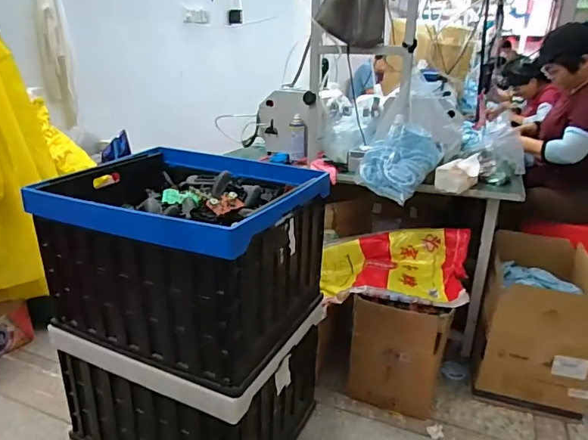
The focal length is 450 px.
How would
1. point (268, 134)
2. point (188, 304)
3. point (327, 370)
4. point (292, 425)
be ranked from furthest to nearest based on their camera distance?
point (268, 134) > point (327, 370) > point (292, 425) > point (188, 304)

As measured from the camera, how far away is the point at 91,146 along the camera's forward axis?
214.1 centimetres

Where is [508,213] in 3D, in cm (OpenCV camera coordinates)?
(88.0, -2.6, 185.2)

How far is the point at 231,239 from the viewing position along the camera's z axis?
90.5 centimetres

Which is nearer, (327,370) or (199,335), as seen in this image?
(199,335)

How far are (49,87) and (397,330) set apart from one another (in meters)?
1.809

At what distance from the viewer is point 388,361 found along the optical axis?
4.789 feet

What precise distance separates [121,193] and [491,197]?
1.197 meters

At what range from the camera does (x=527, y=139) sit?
6.196 ft

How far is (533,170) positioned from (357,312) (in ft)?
3.099

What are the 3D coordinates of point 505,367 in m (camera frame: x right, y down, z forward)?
(0.712, 0.500, 1.517)

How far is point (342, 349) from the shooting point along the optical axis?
156.0 centimetres

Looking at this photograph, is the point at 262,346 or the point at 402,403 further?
the point at 402,403

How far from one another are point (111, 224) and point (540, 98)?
7.874 ft

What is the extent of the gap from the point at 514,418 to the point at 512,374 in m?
0.143

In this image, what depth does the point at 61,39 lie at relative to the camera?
6.324 feet

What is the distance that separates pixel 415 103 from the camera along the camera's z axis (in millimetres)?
1459

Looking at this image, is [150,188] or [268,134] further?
[268,134]

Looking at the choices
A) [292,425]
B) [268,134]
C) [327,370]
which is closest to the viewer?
[292,425]

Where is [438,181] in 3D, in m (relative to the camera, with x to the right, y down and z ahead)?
(0.478, -0.126, 1.487)

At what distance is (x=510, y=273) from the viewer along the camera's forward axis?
1.702 meters

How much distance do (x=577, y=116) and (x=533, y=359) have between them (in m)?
0.862

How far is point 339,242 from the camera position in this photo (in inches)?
68.19
